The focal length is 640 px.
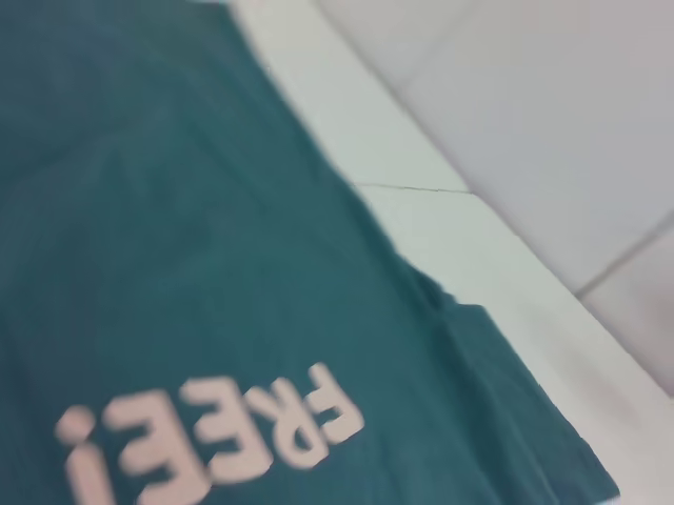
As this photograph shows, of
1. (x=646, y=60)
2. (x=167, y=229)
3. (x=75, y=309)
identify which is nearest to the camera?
(x=75, y=309)

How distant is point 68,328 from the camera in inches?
11.49

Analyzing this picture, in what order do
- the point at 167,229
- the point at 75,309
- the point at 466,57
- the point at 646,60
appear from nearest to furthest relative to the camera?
the point at 75,309
the point at 167,229
the point at 646,60
the point at 466,57

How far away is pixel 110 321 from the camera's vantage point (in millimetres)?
309

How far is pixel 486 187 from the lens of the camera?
2.714 ft

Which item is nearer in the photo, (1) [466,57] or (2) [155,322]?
(2) [155,322]

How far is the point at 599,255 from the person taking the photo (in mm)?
751

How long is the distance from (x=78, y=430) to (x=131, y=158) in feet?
0.662

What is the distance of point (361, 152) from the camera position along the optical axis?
0.679 meters

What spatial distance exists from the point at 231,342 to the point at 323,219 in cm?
18.4

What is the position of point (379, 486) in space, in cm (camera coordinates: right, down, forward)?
(2.6, 12.1, 34.0)

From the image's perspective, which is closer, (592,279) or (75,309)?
(75,309)

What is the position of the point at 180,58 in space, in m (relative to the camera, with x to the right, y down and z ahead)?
(-0.128, -0.170, 0.551)

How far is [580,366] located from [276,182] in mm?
350

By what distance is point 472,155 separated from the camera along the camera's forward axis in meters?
0.835

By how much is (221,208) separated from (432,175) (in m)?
0.394

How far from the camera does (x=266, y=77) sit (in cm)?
63.9

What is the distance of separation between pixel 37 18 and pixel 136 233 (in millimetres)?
204

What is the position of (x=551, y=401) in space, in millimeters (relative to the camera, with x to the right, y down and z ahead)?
(179, 117, 523)

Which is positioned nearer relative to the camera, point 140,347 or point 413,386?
point 140,347

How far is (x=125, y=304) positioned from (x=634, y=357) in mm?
617

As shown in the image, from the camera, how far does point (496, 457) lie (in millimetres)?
412

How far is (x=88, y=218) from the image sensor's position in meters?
0.348
